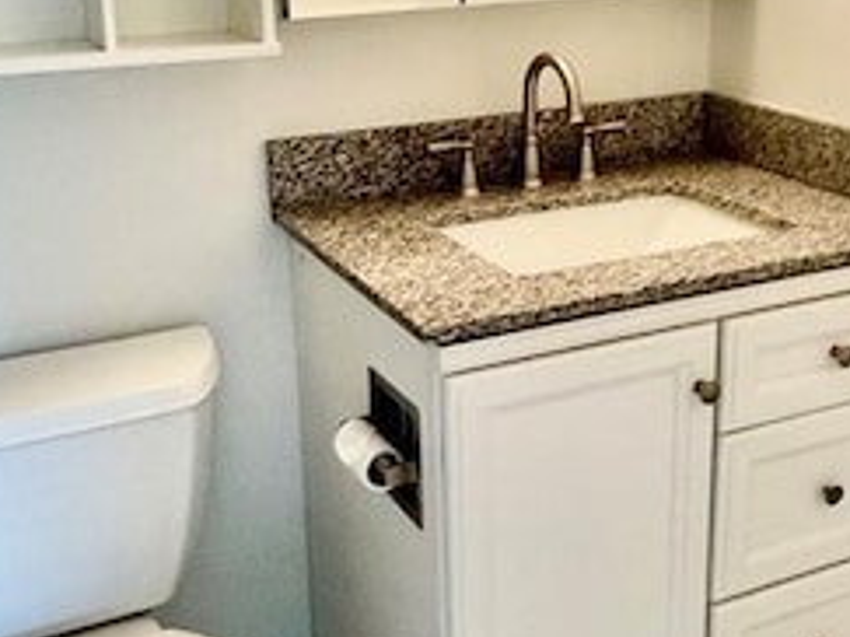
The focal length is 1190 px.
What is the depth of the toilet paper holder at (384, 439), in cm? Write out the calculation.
Opposite edges: (370, 370), (422, 526)
True span ≈ 20.4 cm
Apparent span = √((422 − 370)² + (526 − 370)²) = 164 px
Distance from the camera = focal length × true span / apparent span = 1190 × 20.4 / 164 = 148.0 cm
